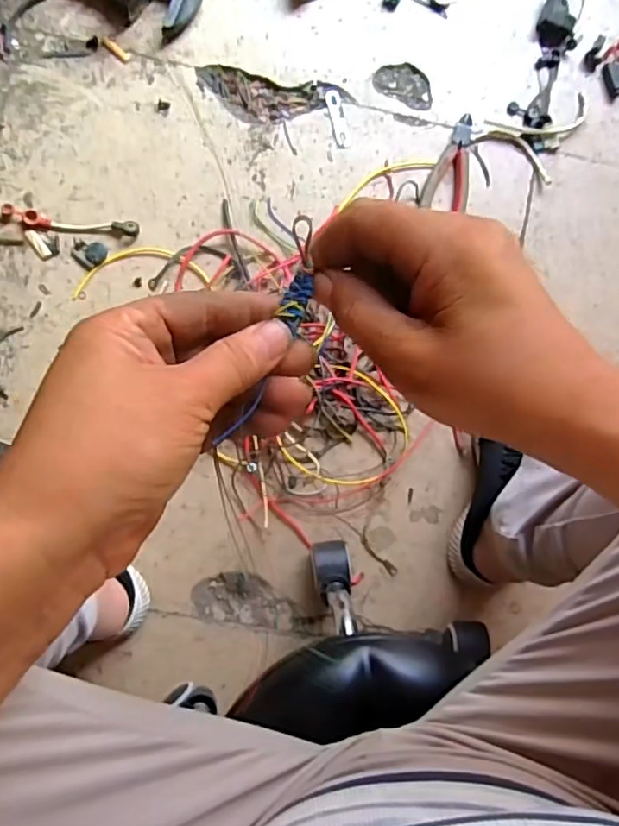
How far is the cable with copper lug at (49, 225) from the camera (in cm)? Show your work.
Opposite edges: (0, 214), (138, 233)
Actual size: about 15.1 cm
Apparent size = sqrt((138 - 0)^2 + (233 - 214)^2) = 139 px
Focal length: about 610 px
Depth = focal length * actual size / apparent size = 610 * 15.1 / 139 = 66.3 cm
